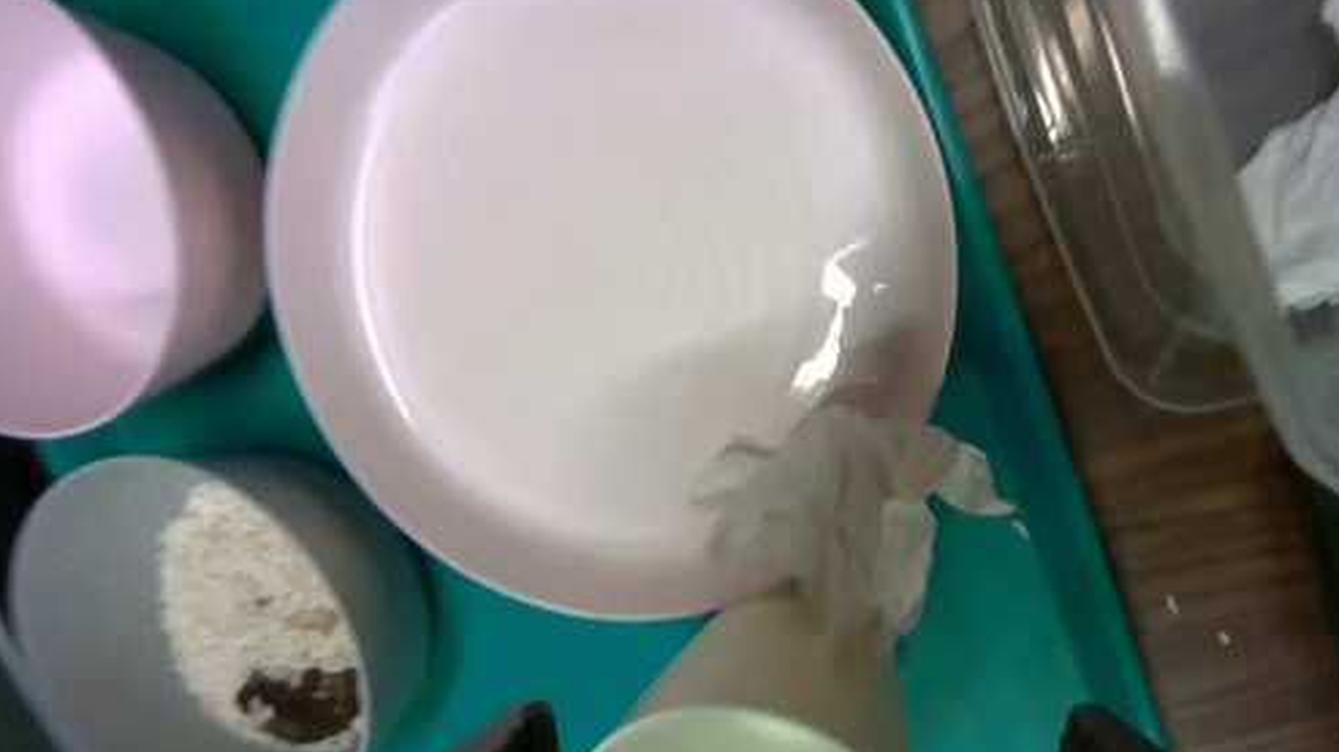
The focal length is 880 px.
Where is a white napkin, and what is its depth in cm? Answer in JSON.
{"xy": [821, 500], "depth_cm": 21.8}
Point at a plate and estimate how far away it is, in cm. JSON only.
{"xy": [615, 234], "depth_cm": 23.9}
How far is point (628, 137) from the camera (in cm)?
23.2
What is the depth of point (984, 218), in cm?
21.3
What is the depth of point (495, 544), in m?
0.256
